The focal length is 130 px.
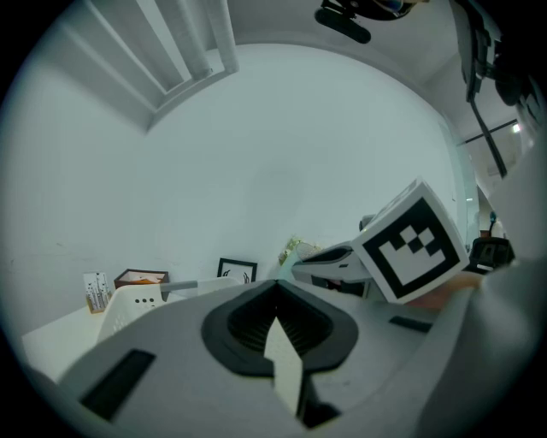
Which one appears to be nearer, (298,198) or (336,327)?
(336,327)

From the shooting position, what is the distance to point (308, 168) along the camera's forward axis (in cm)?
47.6

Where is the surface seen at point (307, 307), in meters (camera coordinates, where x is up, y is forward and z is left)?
(-0.054, 0.067, -0.020)

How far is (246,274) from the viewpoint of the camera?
429mm

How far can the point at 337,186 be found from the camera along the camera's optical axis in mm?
476

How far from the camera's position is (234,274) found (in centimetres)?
42.7

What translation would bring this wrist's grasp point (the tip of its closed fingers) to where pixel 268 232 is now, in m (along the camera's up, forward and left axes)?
(0.001, 0.359, 0.029)

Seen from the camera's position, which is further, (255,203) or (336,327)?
(255,203)

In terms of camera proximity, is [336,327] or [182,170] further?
[182,170]

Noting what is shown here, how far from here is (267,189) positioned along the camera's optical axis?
47.3 centimetres

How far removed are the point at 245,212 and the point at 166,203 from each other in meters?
0.37

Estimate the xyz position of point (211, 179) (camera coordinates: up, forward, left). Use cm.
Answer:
(15.4, 47.0, 24.9)

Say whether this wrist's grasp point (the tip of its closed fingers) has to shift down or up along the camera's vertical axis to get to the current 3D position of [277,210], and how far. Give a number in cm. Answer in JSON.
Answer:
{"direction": "up", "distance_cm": 8.0}

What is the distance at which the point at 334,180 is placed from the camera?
0.48m

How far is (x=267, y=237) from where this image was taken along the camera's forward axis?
0.47 metres

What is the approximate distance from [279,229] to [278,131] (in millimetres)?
404

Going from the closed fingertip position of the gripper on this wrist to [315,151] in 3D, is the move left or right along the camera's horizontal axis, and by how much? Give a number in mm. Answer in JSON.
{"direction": "right", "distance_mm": 160}

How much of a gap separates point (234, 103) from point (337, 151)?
52.2 centimetres

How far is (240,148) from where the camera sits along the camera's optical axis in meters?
0.47

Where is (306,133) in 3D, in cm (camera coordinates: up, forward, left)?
(35.9, 47.8, -13.5)

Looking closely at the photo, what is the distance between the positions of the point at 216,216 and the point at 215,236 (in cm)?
7.9

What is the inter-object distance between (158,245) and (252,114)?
0.72 meters

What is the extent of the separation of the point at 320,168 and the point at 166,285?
1.920ft

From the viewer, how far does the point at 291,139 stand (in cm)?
47.7

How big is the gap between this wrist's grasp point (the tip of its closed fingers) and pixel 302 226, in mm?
375
